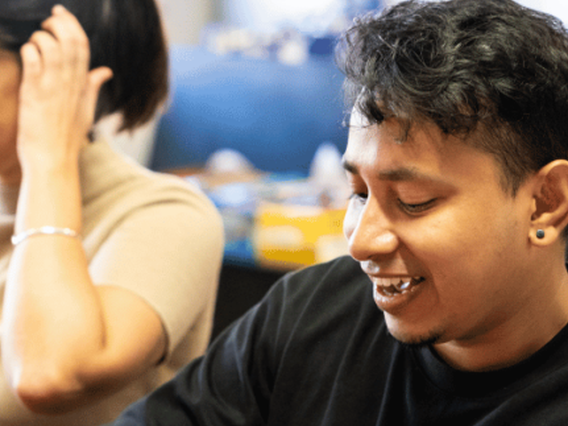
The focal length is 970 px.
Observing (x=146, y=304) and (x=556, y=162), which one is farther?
(x=146, y=304)

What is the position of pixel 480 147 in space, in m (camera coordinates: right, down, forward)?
(0.18, -0.06, 0.93)

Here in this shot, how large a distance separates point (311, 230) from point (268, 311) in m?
1.52

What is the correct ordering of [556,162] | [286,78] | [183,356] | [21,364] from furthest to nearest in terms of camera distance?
[286,78]
[183,356]
[21,364]
[556,162]

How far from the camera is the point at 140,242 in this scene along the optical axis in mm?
1305

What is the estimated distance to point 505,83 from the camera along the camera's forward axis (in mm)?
920

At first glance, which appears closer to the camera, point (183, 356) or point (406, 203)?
point (406, 203)

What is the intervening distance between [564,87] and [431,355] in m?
0.30

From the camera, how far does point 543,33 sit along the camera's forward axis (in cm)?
95

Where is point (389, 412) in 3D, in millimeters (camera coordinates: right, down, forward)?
(110, 211, 1054)

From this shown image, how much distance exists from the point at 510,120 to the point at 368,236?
0.56 ft

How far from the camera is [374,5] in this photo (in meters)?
3.39

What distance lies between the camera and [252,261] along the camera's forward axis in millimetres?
2831

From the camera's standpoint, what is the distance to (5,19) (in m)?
1.32

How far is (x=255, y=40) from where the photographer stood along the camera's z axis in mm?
4011

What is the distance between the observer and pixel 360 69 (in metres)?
1.00

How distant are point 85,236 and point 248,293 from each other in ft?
4.95

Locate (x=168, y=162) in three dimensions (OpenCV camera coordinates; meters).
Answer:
(-0.53, -0.23, 4.47)

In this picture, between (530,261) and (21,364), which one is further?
(21,364)

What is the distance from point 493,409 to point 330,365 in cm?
21

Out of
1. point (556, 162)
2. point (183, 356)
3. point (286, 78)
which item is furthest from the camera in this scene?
point (286, 78)

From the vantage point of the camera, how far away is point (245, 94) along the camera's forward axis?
13.2ft

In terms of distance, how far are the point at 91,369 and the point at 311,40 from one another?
8.68ft
